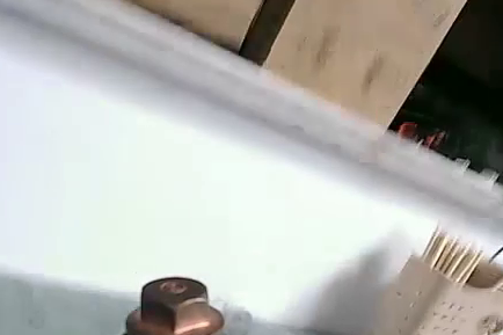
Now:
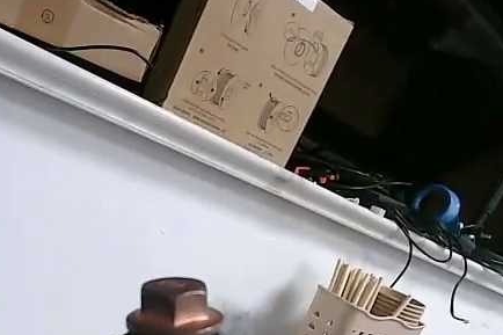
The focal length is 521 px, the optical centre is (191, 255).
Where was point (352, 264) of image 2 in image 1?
[451, 234]
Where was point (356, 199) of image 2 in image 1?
[466, 161]
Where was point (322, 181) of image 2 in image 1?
[429, 140]
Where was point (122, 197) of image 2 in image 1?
[216, 157]
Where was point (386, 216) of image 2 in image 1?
[498, 181]
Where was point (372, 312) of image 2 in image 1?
[468, 284]
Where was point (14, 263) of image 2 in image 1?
[114, 216]
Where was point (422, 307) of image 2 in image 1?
out of view
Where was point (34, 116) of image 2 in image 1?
[137, 78]
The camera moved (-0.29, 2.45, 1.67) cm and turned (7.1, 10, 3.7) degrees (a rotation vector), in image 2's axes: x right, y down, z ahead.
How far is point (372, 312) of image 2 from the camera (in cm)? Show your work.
In image 1: (468, 284)
Lens distortion: small
Corrected for the turn = (468, 284) rotated by (-7.1, -10, -3.7) degrees = (366, 331)
Shift in y = 331 − 312 = 19 px
Pixels from centre = 331 − 255 = 76 px
Depth = (focal length × move down − pixels from centre × move ahead) ÷ shift = (521 × 2.45 − 76 × 1.67) ÷ 19 = (1276.45 − 126.92) ÷ 19 = 1149.53 ÷ 19 = 60.5 cm
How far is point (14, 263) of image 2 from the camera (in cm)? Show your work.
In image 1: (114, 216)
Lens distortion: small
Corrected for the turn = (114, 216) rotated by (-7.1, -10, -3.7) degrees = (17, 289)
Shift in y = 289 − 263 = 26 px
Pixels from centre = 289 − 255 = 34 px
Depth = (focal length × move down − pixels from centre × move ahead) ÷ shift = (521 × 2.45 − 34 × 1.67) ÷ 26 = (1276.45 − 56.78) ÷ 26 = 1219.67 ÷ 26 = 46.9 cm
